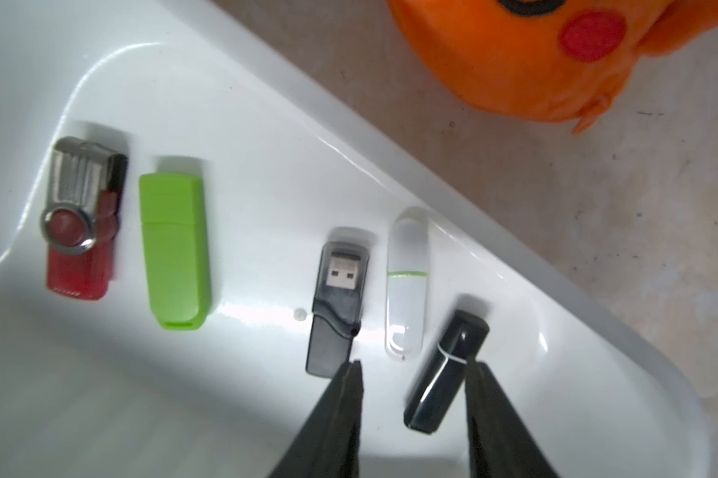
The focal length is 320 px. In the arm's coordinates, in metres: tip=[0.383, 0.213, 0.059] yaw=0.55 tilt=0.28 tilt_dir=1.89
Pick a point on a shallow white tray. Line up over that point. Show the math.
Shallow white tray: pixel (87, 48)
Going straight down, the gripper lands at: (395, 310)
Error right in the picture ≈ -0.109 m
Error up in the picture ≈ 0.095 m
Picture right, in the arm's axes = (cos(yaw), sin(yaw)) = (cos(0.55), sin(0.55)) = (0.853, 0.523)
Picture up, in the arm's axes = (-sin(yaw), cos(yaw)) = (-0.523, 0.853)
Move = error right × picture right + error up × picture up = -0.109 × (0.853, 0.523) + 0.095 × (-0.523, 0.853) = (-0.143, 0.024) m
Target = tip + move = (0.383, 0.213) + (-0.143, 0.024) = (0.240, 0.237) m
Length of the move = √((-0.143)² + 0.024²) = 0.145 m
Lined up before moving (within 0.02 m)? 0.145 ≥ 0.02, so no
